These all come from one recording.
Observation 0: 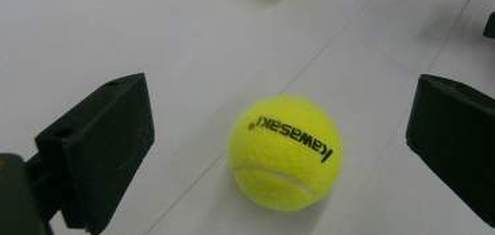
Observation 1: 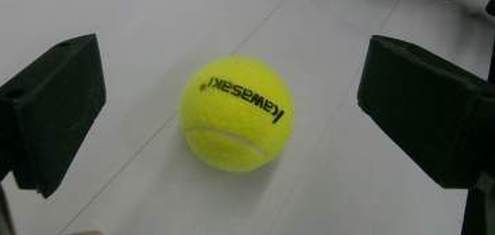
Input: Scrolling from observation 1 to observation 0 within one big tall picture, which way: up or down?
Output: up
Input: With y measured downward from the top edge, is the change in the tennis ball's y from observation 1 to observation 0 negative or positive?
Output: positive
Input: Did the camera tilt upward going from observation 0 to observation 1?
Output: no
